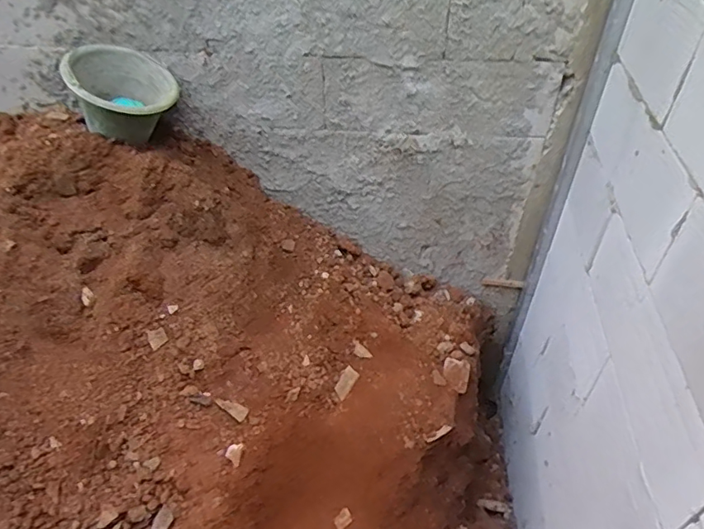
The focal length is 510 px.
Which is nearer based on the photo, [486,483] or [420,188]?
[420,188]

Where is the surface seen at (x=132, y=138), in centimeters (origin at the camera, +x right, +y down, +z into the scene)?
(-56.5, -32.5, 131.4)

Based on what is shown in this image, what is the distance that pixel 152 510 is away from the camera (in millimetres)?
1133

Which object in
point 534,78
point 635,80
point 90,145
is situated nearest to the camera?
point 635,80

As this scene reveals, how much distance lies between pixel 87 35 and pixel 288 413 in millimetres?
1073

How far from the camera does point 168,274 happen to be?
125.7 centimetres

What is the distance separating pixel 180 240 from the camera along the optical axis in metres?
1.297

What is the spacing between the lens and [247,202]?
4.960ft

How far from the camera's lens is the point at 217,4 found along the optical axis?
1.295m

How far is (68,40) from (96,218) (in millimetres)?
472

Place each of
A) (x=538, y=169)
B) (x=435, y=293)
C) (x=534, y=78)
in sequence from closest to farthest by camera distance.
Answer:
1. (x=534, y=78)
2. (x=538, y=169)
3. (x=435, y=293)

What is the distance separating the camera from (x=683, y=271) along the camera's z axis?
799 mm

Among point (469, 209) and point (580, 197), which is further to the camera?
point (469, 209)

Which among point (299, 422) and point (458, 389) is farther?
point (458, 389)

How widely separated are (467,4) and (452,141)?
0.355 metres

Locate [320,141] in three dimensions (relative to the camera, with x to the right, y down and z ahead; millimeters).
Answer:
(-93, -358, 1488)

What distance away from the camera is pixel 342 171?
5.068ft

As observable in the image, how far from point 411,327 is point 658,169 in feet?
2.821

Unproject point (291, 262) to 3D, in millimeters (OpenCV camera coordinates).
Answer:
(-180, -6, 1511)

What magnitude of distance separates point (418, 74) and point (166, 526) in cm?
125.2

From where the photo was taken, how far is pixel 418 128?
143.9 centimetres

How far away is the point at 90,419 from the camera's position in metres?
1.172

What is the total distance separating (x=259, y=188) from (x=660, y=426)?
47.55 inches
